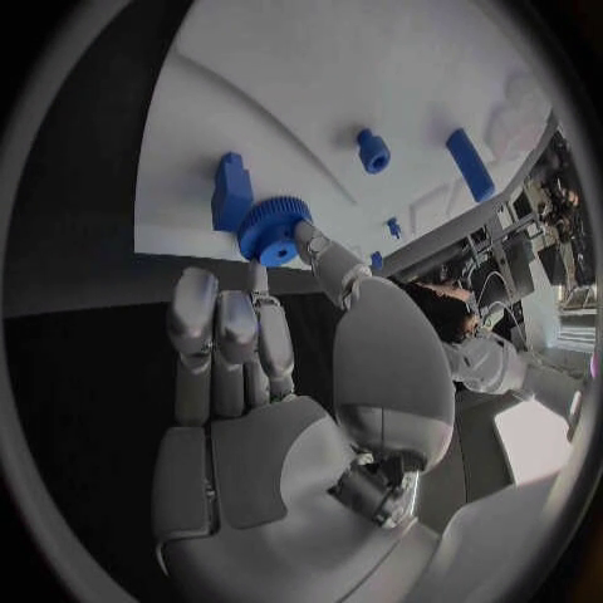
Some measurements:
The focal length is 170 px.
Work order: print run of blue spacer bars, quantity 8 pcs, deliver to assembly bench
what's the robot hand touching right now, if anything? It's pinching a round blue gear between its fingertips.
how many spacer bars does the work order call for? The work order calls for 8 pcs.
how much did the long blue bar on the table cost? Can't tell the bar's price from a photo.
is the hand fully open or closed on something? Closed in a pinch
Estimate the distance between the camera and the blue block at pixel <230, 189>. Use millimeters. Roughly 59mm from the viewpoint.
